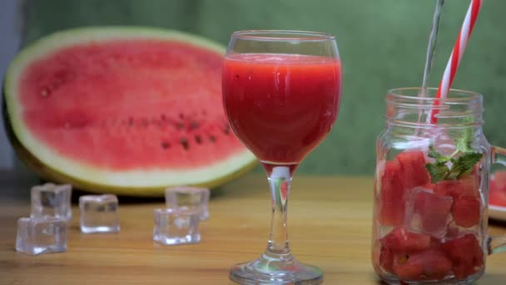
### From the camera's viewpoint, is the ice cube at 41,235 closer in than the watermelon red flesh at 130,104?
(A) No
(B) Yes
B

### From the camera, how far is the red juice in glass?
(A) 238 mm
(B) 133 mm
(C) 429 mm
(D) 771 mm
D

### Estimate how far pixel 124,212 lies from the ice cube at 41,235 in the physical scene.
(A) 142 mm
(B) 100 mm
A

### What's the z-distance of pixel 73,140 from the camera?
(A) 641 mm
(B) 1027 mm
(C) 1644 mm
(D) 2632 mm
B

